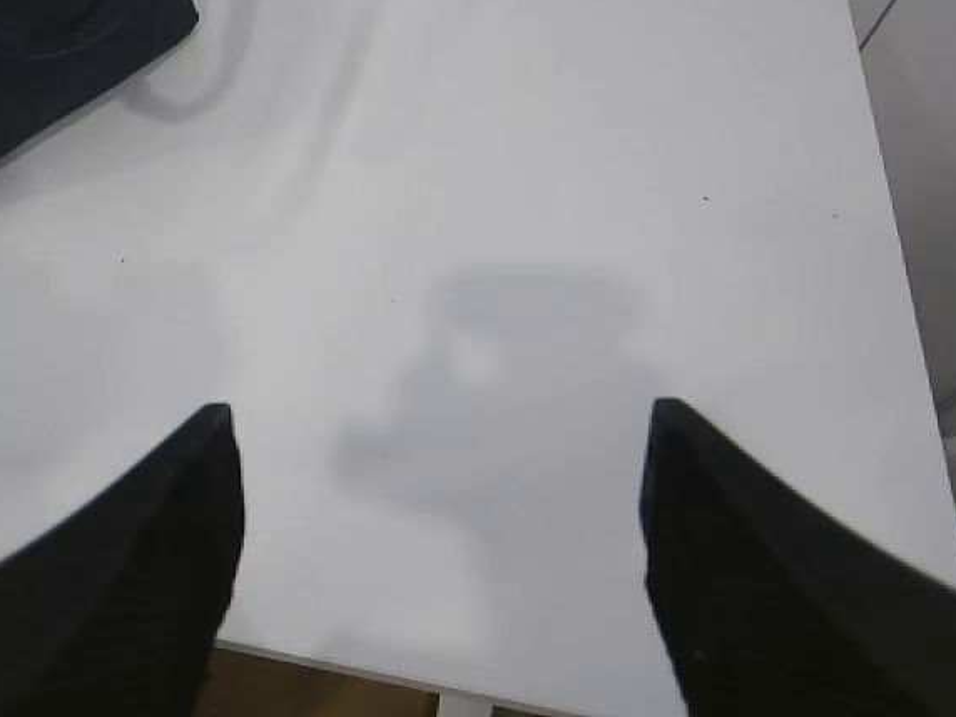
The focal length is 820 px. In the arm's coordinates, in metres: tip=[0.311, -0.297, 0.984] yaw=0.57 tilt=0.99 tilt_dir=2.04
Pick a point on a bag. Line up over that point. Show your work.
Bag: pixel (37, 10)
Going straight down, the gripper lands at: (336, 666)
Offset right in the picture ≈ -0.142 m
Offset up in the picture ≈ 0.240 m
Picture right, in the arm's axes = (cos(yaw), sin(yaw)) = (cos(0.57), sin(0.57)) = (0.842, 0.540)
Picture up, in the arm's axes = (-sin(yaw), cos(yaw)) = (-0.540, 0.842)
Move = offset right × picture right + offset up × picture up = -0.142 × (0.842, 0.540) + 0.240 × (-0.540, 0.842) = (-0.249, 0.125) m
New position = tip + move = (0.311, -0.297) + (-0.249, 0.125) = (0.062, -0.172) m
Length of the move = √((-0.249)² + 0.125²) = 0.279 m
Lined up to begin with (within 0.02 m)? 0.279 ≥ 0.02, so no
